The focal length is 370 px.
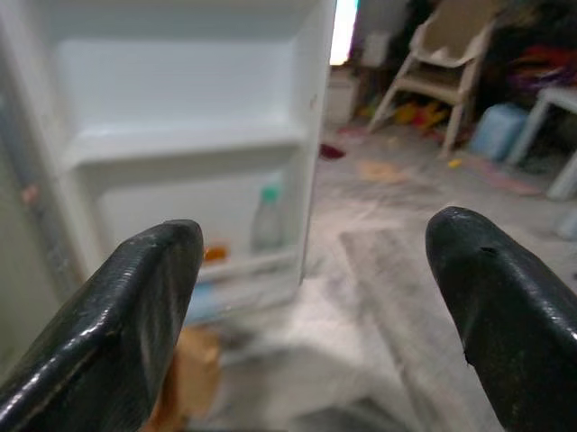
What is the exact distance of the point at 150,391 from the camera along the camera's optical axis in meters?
0.069

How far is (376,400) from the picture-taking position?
89.7cm

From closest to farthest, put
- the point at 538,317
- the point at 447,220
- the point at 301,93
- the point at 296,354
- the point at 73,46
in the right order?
1. the point at 538,317
2. the point at 447,220
3. the point at 73,46
4. the point at 301,93
5. the point at 296,354

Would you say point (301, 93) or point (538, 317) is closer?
point (538, 317)

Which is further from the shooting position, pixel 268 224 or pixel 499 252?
pixel 268 224

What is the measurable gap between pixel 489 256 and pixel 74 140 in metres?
0.546

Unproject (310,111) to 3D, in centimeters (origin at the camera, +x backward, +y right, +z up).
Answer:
(-59.1, 3.0, 16.8)

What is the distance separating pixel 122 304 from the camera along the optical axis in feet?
0.198

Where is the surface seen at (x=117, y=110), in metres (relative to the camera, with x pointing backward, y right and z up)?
(-0.512, -0.244, 0.148)

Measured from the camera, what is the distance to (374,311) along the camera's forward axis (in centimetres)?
110.9

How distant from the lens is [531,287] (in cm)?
6.4

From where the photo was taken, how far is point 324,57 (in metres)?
0.543

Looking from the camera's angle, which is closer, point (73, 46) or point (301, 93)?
point (73, 46)

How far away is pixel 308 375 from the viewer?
92.5 centimetres

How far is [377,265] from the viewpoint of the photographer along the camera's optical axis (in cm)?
128.5

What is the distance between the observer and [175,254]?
7.9 centimetres

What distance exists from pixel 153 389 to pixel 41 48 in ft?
1.612

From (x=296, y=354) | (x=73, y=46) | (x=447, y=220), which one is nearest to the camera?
(x=447, y=220)

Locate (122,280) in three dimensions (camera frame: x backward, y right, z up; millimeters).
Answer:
(-65, -30, -11)

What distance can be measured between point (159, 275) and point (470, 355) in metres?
0.067

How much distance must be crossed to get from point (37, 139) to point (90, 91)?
9.6 centimetres

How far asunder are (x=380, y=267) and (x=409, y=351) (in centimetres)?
33.1

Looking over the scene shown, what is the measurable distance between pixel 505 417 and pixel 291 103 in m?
0.598
